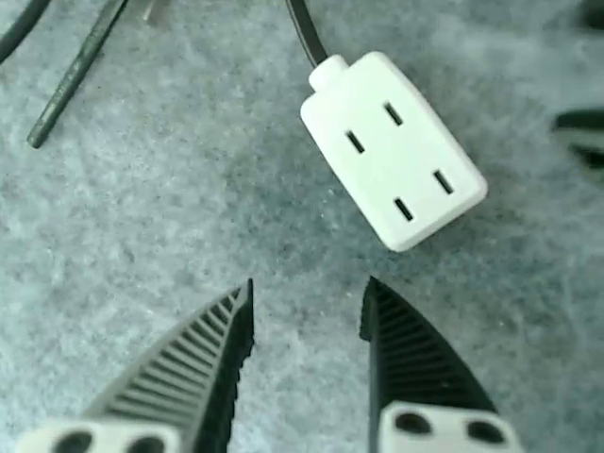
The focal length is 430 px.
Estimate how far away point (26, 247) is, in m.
0.16
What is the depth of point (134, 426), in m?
0.07
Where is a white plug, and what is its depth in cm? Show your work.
Position in the image: (406, 170)
Edges: (328, 58), (443, 225)
Size in pixels = √((443 − 328)² + (225 − 58)²) = 203 px
True size ≈ 5.7 cm
Depth = focal length × true size / size in pixels = 430 × 5.7 / 203 = 12.1 cm
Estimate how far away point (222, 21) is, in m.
0.14
